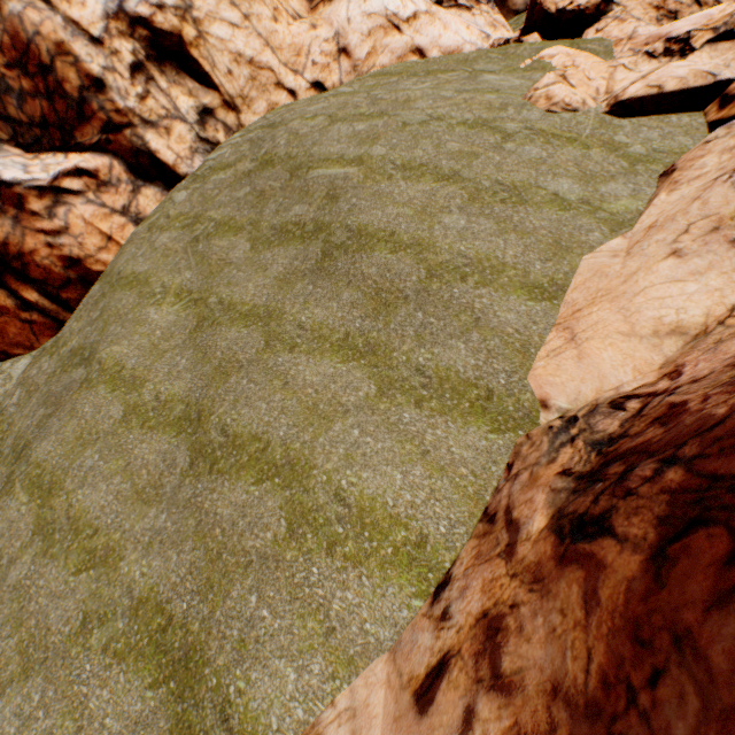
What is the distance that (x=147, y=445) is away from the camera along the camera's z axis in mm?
8680

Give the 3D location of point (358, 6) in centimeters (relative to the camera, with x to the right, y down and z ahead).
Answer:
(-47, -1981, 2016)

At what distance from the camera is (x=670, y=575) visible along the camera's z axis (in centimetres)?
259

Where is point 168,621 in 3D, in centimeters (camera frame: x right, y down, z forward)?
(-321, 409, 591)

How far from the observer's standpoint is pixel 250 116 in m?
18.6

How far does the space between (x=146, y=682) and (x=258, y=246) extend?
1070 centimetres

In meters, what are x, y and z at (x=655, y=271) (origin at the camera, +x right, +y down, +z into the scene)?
(5.25, -1.75, 6.71)

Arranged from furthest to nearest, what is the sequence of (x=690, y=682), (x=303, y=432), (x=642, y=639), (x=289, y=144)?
(x=289, y=144) → (x=303, y=432) → (x=642, y=639) → (x=690, y=682)

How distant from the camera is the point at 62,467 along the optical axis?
9172mm

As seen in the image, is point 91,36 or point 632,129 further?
point 91,36

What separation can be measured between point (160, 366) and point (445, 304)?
26.0ft

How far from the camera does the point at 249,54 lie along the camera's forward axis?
18.0 meters

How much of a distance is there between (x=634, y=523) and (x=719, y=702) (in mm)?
1464

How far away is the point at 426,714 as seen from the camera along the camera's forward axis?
364 cm

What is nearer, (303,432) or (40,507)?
(303,432)

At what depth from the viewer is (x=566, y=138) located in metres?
10.9

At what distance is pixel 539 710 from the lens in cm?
282

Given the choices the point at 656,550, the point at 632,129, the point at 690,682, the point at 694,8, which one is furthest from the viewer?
the point at 694,8

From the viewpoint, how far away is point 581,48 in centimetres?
1516

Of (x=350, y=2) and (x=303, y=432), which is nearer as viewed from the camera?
(x=303, y=432)

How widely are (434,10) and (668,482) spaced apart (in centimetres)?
2780

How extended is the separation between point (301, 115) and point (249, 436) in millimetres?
14766

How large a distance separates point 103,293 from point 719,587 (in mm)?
17367
